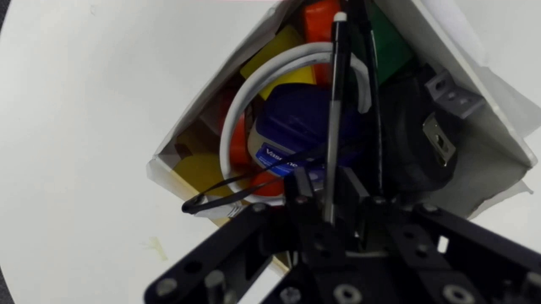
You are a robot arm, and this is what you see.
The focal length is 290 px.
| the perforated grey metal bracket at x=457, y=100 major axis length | 3 cm |
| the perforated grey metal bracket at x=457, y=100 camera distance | 18 cm |
